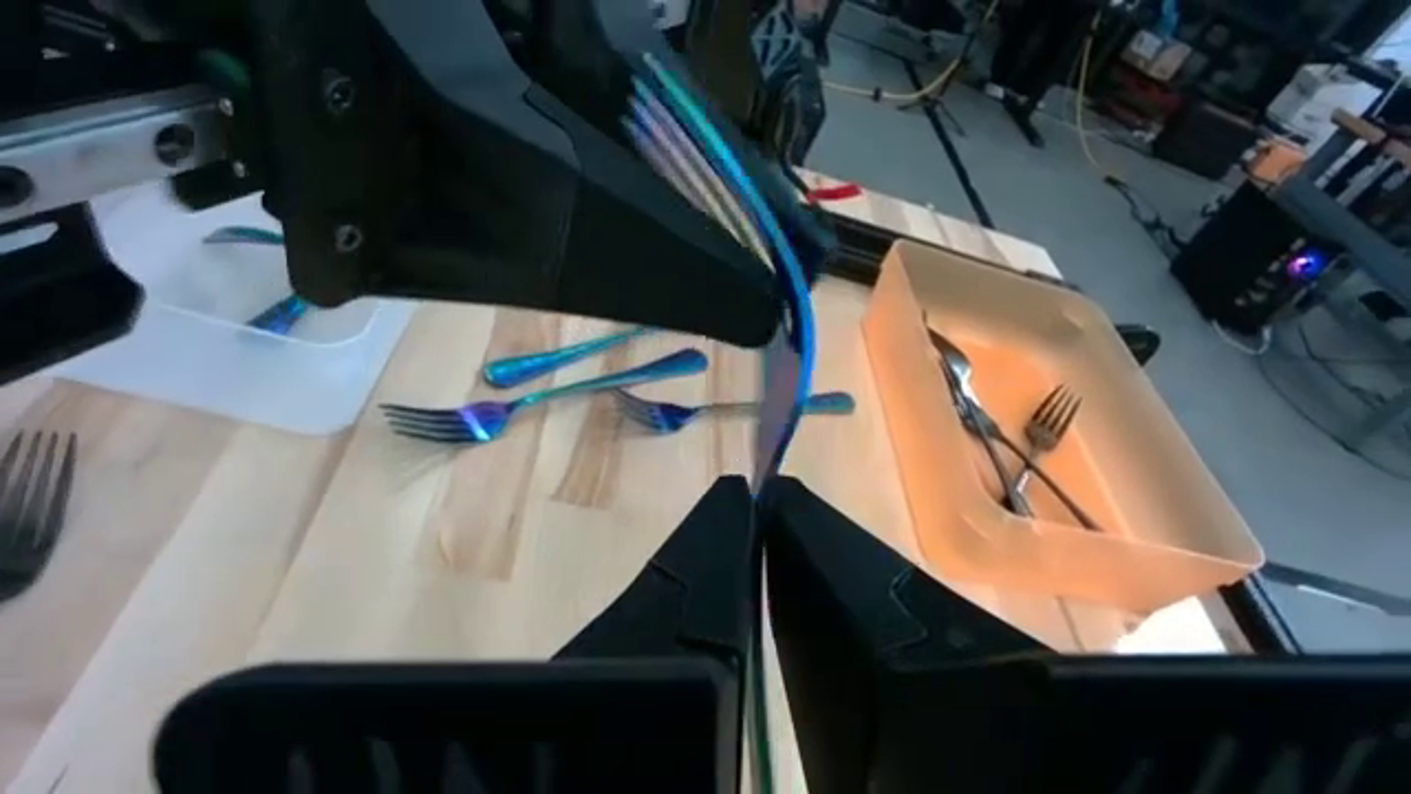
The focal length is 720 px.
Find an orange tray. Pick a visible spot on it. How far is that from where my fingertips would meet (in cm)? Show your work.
Where the fingertips would meet: pixel (773, 518), depth ≈ 10.9 cm
Orange tray: pixel (957, 287), depth ≈ 57.0 cm
Ahead = object depth − fingertip depth = 57.0 − 10.9 = 46.1 cm
Right of the fingertips ≈ 19.1 cm
Down from the fingertips ≈ -10.4 cm
Straight-line distance = √(ahead² + right² + down²) = √(46.1² + 19.1² + (-10.4)²) = 51.0 cm
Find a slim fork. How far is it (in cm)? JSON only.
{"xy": [664, 417], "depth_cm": 41.9}
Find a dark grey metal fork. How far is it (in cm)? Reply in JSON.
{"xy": [36, 464], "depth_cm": 28.5}
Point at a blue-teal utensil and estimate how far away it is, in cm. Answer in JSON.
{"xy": [448, 426], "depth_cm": 36.3}
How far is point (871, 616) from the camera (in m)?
0.065
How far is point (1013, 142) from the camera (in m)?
4.260
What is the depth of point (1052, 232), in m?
3.397
